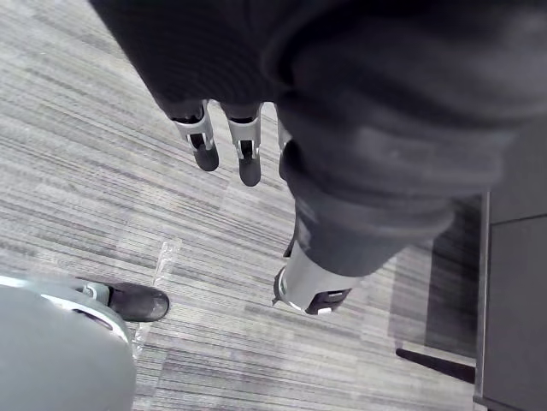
Query: What is the depth value of point column 194, row 100 in inches? Just the number.
Result: 3.7
Query: Ranking point column 450, row 322 and point column 394, row 72 by distance from the camera, which comes out farther?
Result: point column 450, row 322
Query: Checking: how far is point column 485, row 232 from my camera right now in inches? Just the number.
Result: 25.3
